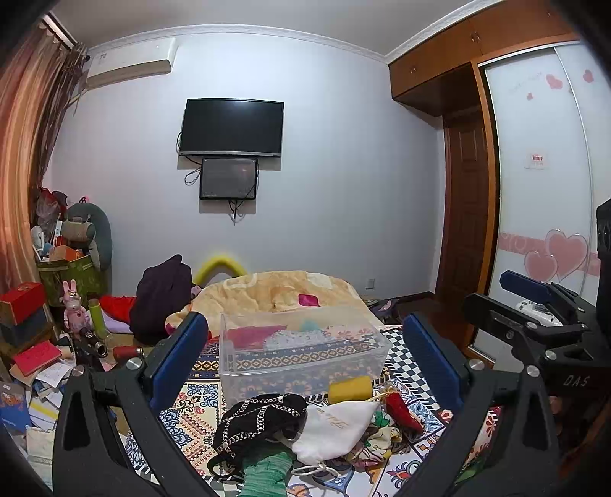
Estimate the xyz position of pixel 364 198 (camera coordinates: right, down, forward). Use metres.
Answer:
(0.500, -0.406, 1.927)

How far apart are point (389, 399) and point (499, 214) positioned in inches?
55.97

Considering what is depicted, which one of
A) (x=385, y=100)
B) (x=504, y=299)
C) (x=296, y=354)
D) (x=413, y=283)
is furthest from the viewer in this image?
(x=413, y=283)

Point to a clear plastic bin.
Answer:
[302,352]

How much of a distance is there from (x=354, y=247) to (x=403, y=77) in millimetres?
1703

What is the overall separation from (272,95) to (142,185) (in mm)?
1202

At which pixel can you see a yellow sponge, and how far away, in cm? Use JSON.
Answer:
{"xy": [349, 388], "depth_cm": 28.6}

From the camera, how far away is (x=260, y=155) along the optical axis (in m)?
1.546

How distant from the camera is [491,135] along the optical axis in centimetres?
98.6

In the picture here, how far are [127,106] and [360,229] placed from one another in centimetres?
223.0

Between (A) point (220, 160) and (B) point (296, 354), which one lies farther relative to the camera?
(A) point (220, 160)

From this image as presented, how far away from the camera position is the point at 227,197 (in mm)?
1523

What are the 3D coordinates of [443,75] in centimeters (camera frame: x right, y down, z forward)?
(106.2, -132.1, 120.5)

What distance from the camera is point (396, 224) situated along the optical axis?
2079mm

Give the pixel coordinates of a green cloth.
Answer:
(267, 472)

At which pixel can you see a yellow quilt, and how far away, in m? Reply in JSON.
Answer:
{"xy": [283, 294], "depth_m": 0.935}

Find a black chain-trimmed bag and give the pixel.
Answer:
(260, 421)

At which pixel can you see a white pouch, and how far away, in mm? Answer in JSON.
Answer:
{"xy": [336, 424], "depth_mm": 202}

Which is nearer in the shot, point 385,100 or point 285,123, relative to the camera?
point 285,123

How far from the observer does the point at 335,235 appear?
1.901 metres

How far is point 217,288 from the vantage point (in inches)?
37.08

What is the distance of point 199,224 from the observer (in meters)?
1.559

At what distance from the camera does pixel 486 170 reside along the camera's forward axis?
1.586 m
